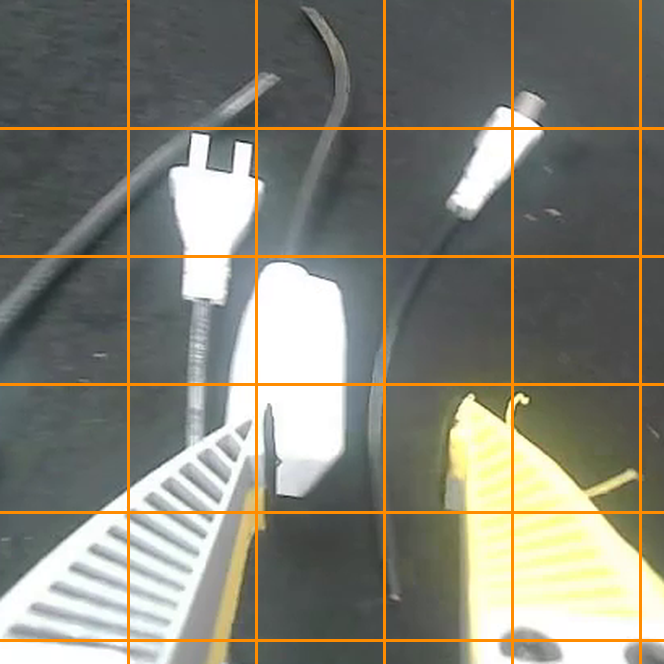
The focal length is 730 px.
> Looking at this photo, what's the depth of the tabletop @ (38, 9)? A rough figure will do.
Somewhere near 24cm.
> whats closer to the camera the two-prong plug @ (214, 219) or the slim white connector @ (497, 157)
The two-prong plug is closest.
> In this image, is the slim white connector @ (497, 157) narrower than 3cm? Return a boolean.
True
